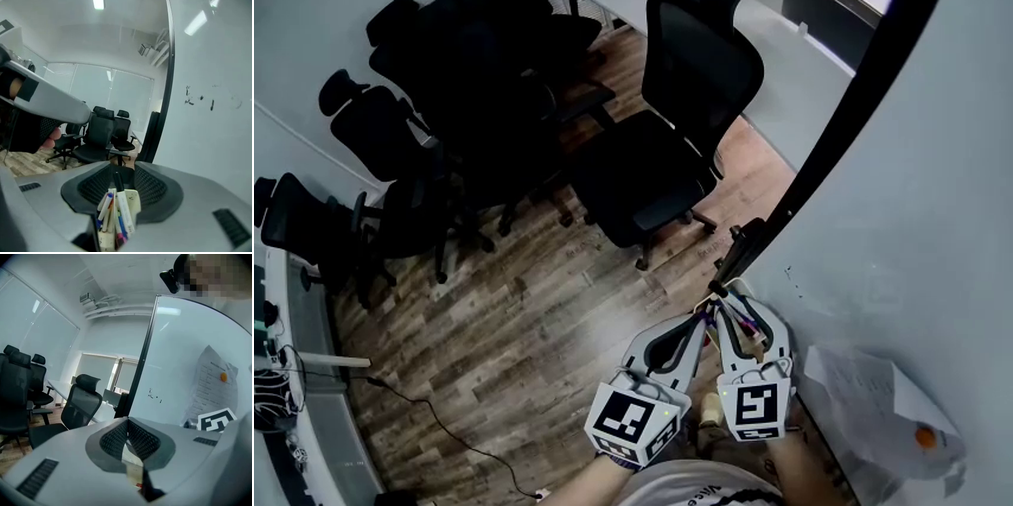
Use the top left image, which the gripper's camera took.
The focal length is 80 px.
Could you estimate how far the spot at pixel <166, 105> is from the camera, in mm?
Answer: The depth is 139 mm.
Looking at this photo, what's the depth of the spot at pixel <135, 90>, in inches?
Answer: Around 84 in.
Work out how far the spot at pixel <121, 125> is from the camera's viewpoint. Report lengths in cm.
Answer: 210 cm from the camera.
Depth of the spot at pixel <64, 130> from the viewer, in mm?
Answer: That's 2045 mm.
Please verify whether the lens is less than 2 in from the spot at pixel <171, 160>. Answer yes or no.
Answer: no
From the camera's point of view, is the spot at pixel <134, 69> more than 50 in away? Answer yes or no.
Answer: yes
